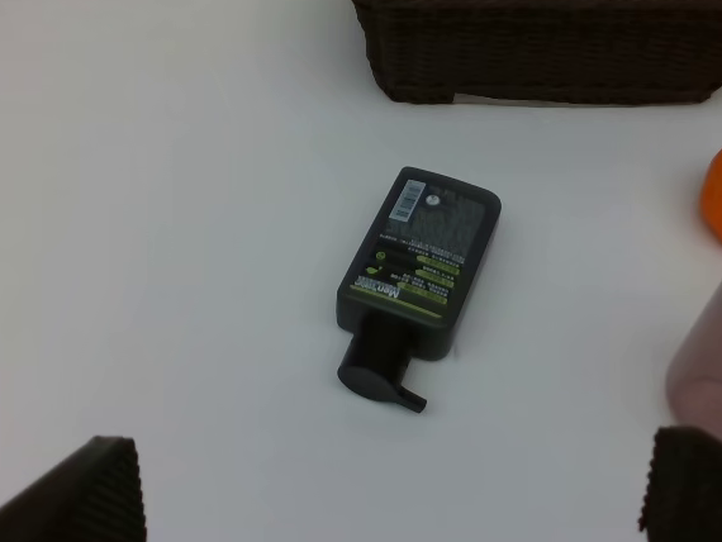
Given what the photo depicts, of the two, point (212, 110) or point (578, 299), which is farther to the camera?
point (212, 110)

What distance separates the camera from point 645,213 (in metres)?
0.481

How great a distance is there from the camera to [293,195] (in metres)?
0.486

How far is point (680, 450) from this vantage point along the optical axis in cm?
10.9

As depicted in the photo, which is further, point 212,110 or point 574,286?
point 212,110

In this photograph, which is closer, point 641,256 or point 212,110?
point 641,256

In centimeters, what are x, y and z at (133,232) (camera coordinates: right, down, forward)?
(-13.7, -2.3, 46.8)

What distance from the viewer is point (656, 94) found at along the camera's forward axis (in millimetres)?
521

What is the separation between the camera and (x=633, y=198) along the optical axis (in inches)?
19.21

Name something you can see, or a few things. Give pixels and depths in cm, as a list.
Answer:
- pump bottle (419, 266): 41.6 cm

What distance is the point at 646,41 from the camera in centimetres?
47.6

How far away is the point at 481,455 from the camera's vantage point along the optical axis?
39.1 cm

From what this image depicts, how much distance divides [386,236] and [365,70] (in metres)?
0.180

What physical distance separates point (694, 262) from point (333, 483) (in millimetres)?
252

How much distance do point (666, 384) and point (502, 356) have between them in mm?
87

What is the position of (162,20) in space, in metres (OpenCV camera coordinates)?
(-0.148, -0.188, 0.582)

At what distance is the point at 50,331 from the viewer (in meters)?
0.428

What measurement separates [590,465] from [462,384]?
7.5 centimetres
